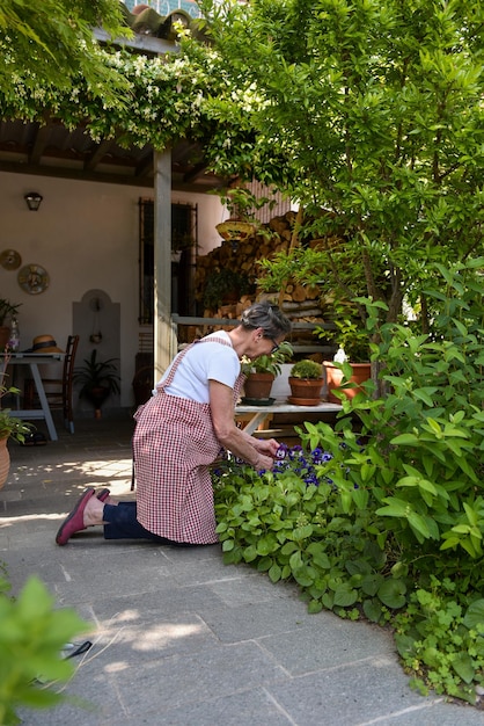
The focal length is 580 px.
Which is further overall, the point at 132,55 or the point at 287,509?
the point at 132,55

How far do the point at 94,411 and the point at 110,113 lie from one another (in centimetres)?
483

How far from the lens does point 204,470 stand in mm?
2770

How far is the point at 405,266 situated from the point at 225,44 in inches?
62.7

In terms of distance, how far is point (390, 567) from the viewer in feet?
7.47

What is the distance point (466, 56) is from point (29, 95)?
3124 mm

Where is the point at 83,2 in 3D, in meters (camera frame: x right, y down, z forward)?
(-0.63, -1.44, 2.31)

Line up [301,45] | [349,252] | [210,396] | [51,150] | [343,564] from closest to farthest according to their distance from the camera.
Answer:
[343,564] < [210,396] < [301,45] < [349,252] < [51,150]

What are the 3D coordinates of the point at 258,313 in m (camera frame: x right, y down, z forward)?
(0.08, -0.23, 2.73)

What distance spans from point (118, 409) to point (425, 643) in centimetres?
727

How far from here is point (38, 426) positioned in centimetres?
745

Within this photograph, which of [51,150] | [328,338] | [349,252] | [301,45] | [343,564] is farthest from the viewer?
[51,150]

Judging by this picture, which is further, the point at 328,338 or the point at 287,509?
the point at 328,338

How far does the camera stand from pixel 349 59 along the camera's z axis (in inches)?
119

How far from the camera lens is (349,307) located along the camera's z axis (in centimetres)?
449

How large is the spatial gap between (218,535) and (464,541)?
1378 mm

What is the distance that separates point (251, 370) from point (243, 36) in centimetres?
217

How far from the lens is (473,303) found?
228 cm

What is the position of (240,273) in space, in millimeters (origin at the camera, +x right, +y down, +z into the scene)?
(-22, -1116, 7176)

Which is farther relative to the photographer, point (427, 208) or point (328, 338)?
point (328, 338)

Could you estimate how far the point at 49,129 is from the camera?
6.36 meters

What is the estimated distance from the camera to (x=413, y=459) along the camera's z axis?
6.57 ft

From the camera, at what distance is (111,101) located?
2.81m
